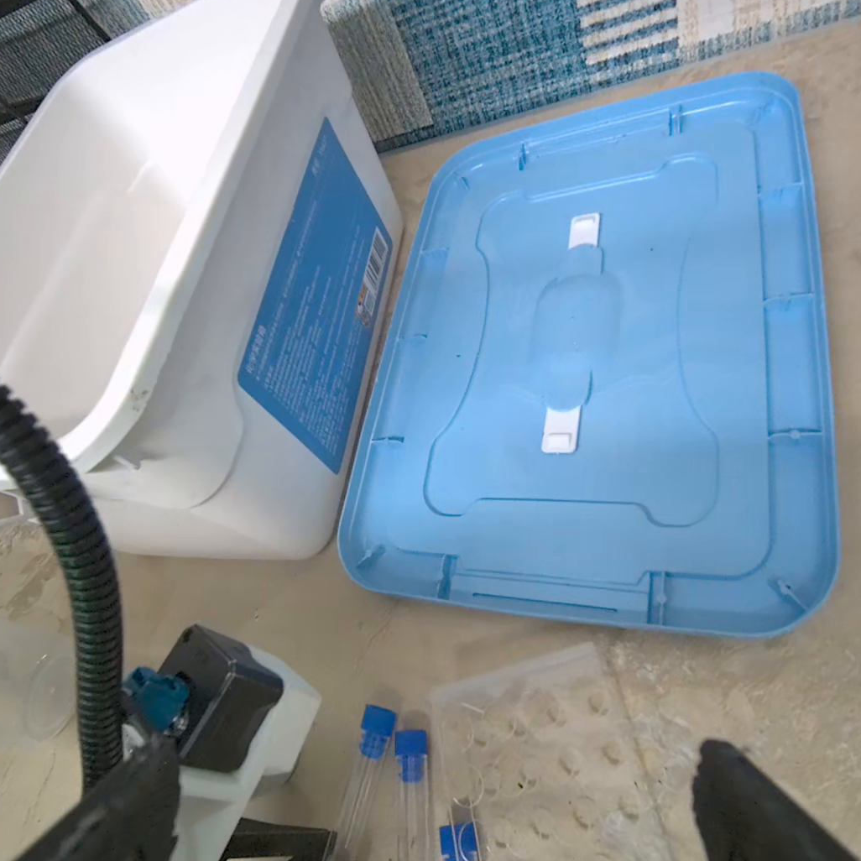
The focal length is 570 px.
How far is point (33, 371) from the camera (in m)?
0.378
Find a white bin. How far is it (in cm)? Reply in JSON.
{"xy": [152, 320], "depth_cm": 21.3}
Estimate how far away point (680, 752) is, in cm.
23.4
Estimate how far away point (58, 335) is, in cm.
39.4
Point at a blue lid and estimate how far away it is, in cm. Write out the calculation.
Pixel: (593, 471)
Opposite edges: (377, 375), (826, 351)
Span in pixels = sqrt((826 - 377)**2 + (375 - 351)**2) = 450 px
Actual span ~ 25.2 cm
Depth = focal length * actual span / span in pixels = 570 * 25.2 / 450 = 31.9 cm
